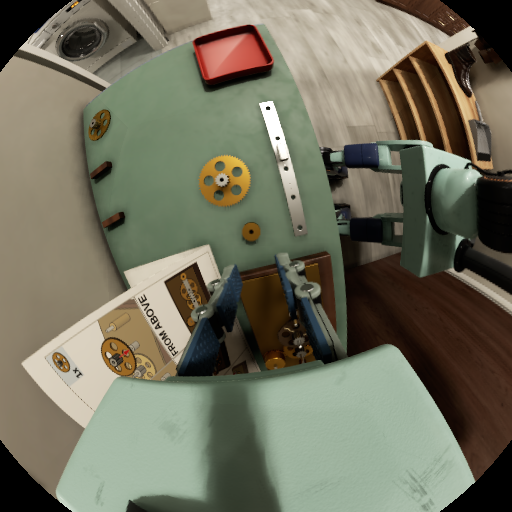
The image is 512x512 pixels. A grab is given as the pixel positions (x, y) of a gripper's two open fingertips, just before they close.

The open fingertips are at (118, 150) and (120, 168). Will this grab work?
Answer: No

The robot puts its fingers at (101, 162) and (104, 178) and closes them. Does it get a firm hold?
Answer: Yes

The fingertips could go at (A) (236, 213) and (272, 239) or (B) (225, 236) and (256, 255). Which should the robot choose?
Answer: A

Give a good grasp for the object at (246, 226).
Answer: [[235, 226], [267, 234]]

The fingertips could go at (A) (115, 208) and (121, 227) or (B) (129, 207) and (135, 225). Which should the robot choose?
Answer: A

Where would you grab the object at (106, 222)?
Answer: [[112, 211], [117, 228]]

